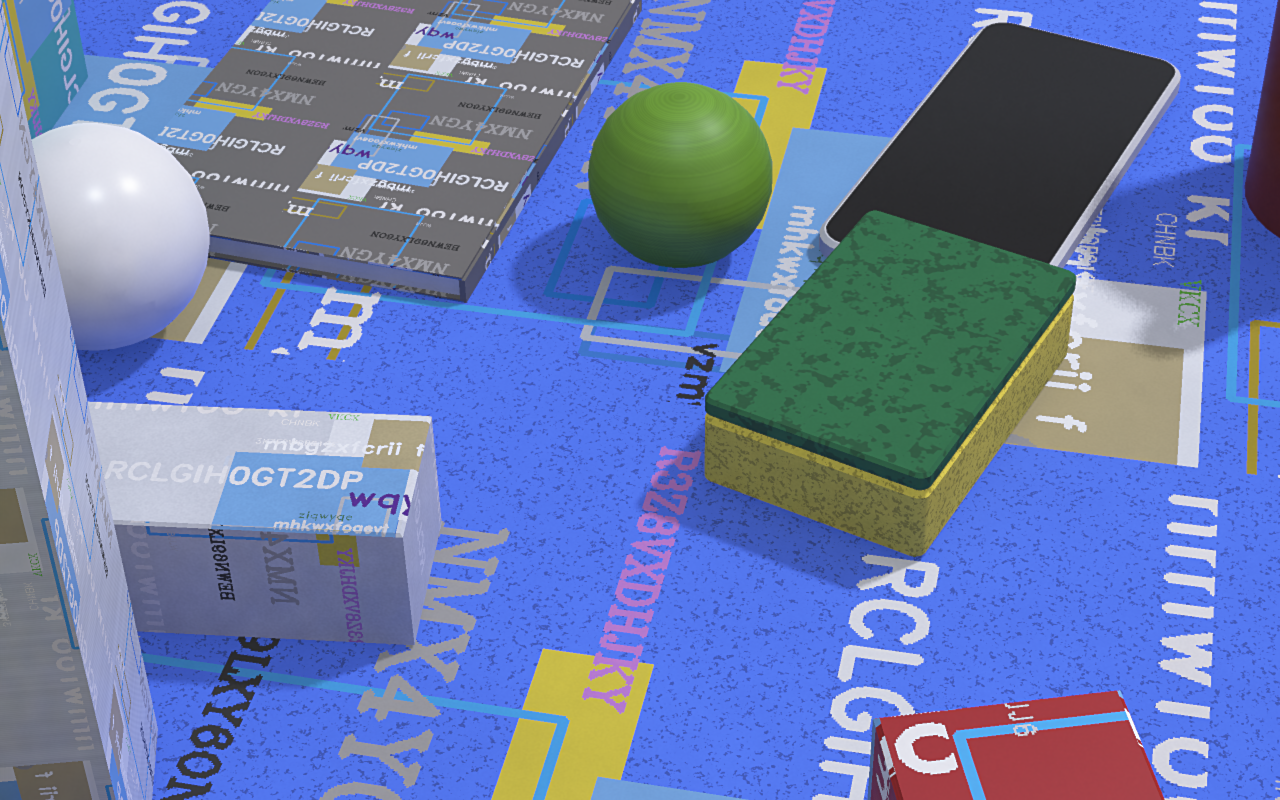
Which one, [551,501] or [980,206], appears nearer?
[551,501]

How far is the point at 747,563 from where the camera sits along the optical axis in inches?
24.75

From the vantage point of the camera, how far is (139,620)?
60.9 centimetres

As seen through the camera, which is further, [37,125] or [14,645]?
[37,125]

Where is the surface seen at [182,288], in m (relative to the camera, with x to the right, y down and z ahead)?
(-0.133, -0.032, 0.683)

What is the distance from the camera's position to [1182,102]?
801mm

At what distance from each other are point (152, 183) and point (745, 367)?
178 mm

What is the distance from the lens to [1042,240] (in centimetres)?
72.6

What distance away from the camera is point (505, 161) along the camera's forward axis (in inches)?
30.02

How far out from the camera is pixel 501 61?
810mm

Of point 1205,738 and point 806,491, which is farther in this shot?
point 806,491

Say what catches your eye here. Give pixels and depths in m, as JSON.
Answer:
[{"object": "ball", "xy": [680, 175], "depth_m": 0.693}, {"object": "phone", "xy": [1016, 143], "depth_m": 0.768}]

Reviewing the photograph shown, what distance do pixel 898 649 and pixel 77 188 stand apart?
0.862ft

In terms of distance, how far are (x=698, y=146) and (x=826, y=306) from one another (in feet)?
0.218

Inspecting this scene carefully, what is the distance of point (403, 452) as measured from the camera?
23.84 inches

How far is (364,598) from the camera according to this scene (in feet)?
1.957

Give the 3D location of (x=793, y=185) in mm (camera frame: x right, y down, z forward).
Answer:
(50, -70, 766)
